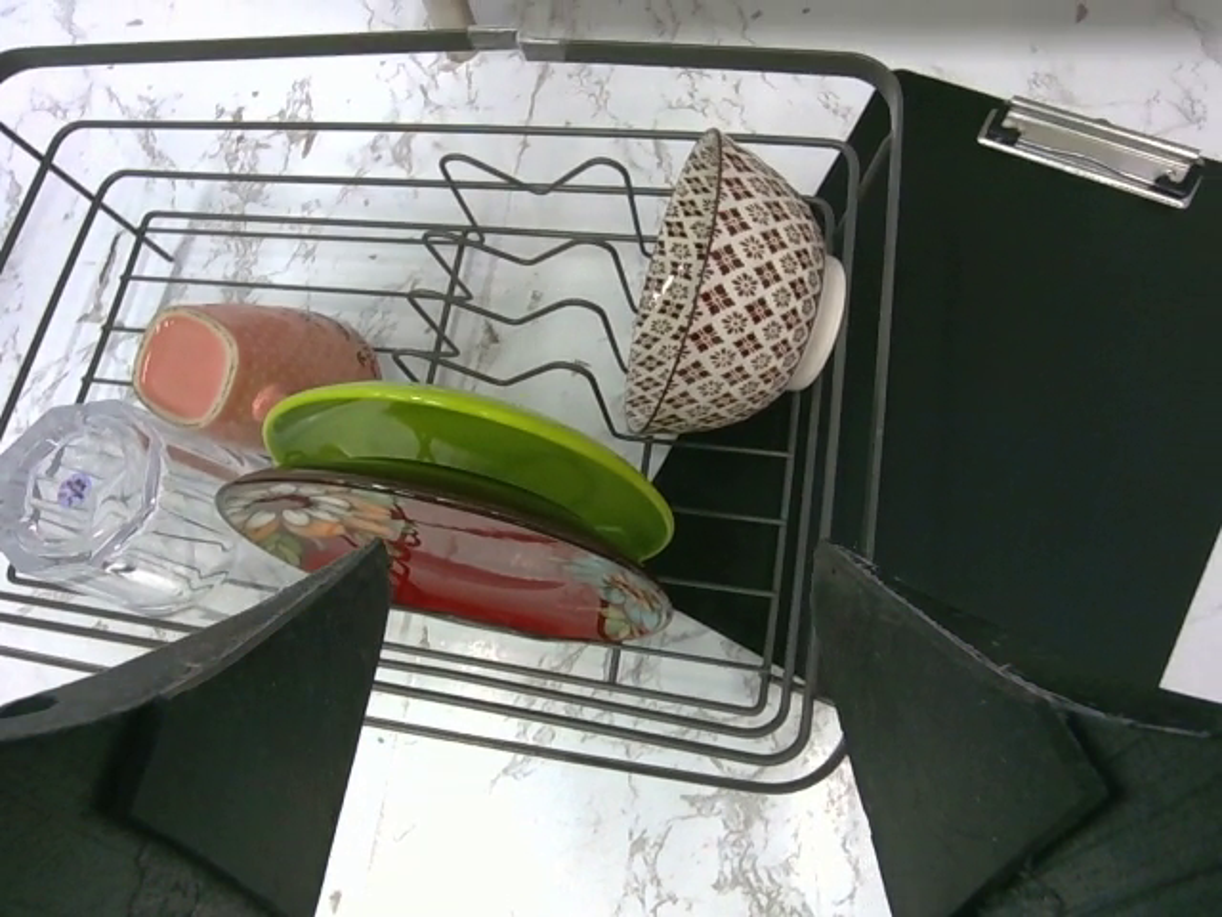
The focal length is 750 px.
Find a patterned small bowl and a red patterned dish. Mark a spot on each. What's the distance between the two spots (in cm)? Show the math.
Patterned small bowl: at (739, 314), depth ≈ 23.7 cm
Red patterned dish: at (468, 562), depth ≈ 27.6 cm
Offset in the image plane ≈ 12.6 cm
Depth offset = 27.6 − 23.7 = 3.9 cm
Distance = √(offset in the image plane² + depth offset²) = √(12.6² + 3.9²) = 13.2 cm
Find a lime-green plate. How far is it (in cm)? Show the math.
Position in the image: (358, 428)
Opposite edges: (279, 403), (666, 507)
Size in the image = √((666 − 279)² + (507 − 403)²) = 401 px
Physical size ≈ 12.7 cm
Depth = focal length × physical size ÷ size in the image = 750 × 12.7 ÷ 401 = 23.8 cm
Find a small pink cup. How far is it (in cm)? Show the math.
Position in the image: (214, 363)
Opposite edges: (248, 445), (264, 306)
Size in the image = √((264 − 248)² + (445 − 306)²) = 140 px
Physical size ≈ 5.6 cm
Depth = focal length × physical size ÷ size in the image = 750 × 5.6 ÷ 140 = 30.0 cm
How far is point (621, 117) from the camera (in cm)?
41.5
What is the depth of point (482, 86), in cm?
43.7
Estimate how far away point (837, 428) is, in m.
0.316
